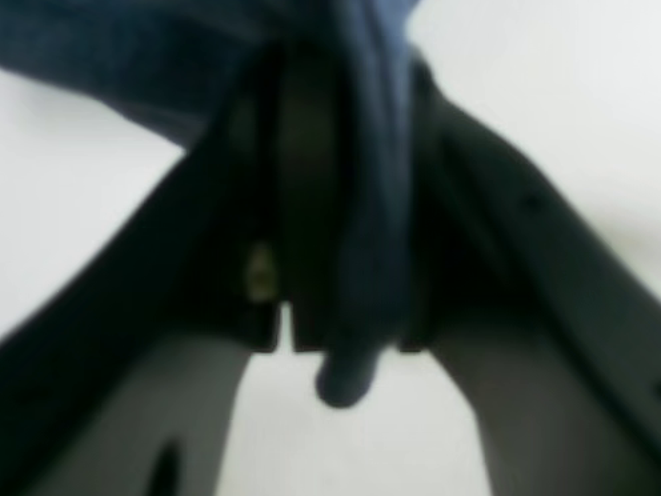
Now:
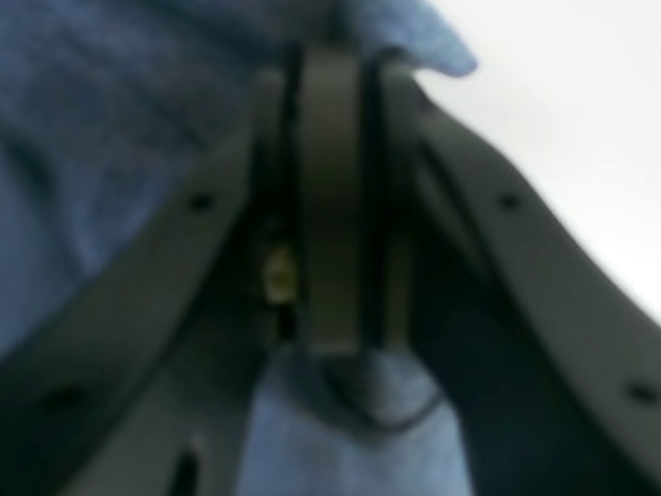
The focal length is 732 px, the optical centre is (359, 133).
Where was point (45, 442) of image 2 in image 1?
on the gripper
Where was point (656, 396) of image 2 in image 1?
on the gripper
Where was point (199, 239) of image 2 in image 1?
on the gripper
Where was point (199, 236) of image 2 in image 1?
on the gripper
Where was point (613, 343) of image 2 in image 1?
on the gripper
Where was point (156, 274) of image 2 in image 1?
on the gripper
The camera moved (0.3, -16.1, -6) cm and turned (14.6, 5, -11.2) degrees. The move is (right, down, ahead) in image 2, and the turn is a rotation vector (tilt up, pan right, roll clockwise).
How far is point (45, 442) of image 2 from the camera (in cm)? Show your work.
In image 1: it moves with the camera, so can't triangulate
Depth ≈ 5.3 cm
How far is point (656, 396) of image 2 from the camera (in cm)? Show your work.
In image 1: it moves with the camera, so can't triangulate
Depth ≈ 5.8 cm
